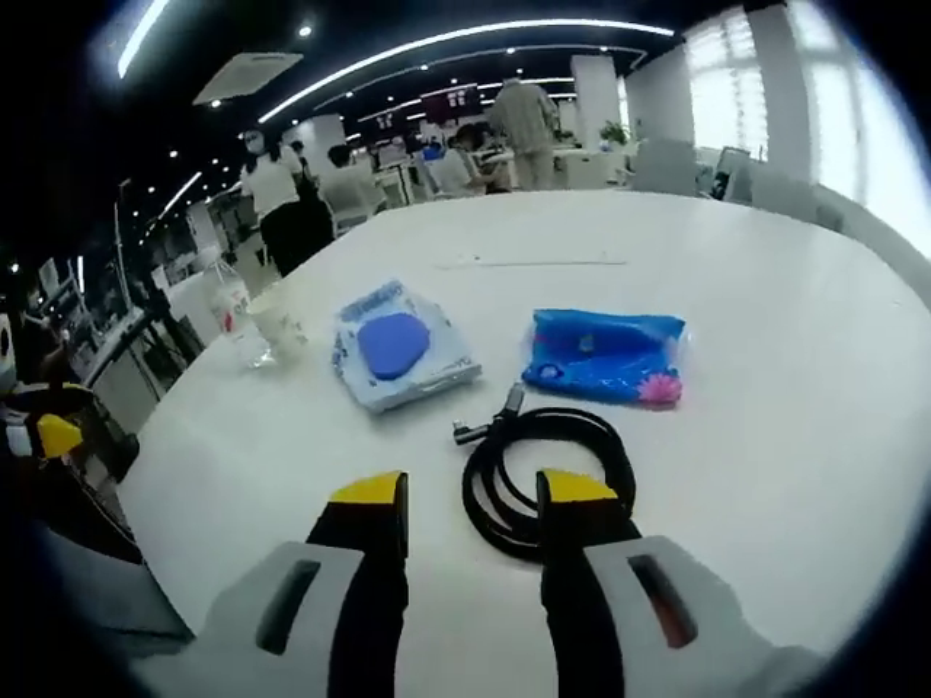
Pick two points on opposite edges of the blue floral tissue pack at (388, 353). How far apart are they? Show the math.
Real span ≈ 12.5 cm
Edges: (342, 379), (448, 321)
Span in the image = √((448 - 342)² + (379 - 321)²) = 121 px
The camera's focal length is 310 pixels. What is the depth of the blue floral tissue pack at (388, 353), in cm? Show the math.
Depth = focal length × real span / span in the image = 310 × 12.5 / 121 = 32.0 cm
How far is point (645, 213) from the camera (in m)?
0.608
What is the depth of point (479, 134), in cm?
218.4
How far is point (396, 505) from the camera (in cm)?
8.3
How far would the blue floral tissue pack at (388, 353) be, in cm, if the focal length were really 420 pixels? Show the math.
Depth = focal length × real span / span in the image = 420 × 12.5 / 121 = 43.4 cm
